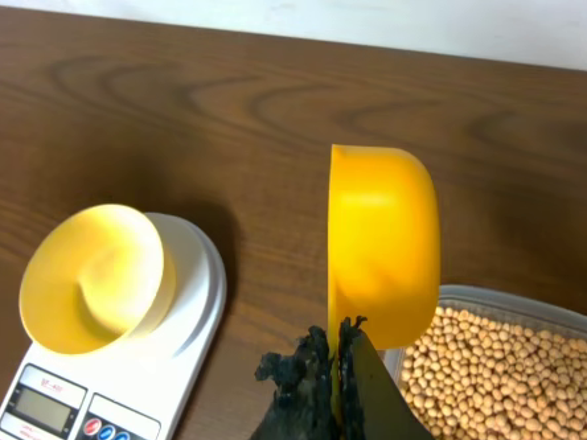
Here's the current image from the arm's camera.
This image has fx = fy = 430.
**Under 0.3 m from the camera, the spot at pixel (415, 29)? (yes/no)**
No.

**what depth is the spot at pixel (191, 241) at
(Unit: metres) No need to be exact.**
0.38 m or so.

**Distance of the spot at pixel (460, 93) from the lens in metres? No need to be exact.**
That's 0.44 m.

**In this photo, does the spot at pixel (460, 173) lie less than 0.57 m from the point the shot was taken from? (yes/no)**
Yes.

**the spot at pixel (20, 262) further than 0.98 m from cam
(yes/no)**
No.

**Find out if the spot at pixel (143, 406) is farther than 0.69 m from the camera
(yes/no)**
No.

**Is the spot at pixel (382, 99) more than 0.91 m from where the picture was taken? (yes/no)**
No.

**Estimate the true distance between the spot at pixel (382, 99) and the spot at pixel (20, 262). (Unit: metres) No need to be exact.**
About 0.41 m.

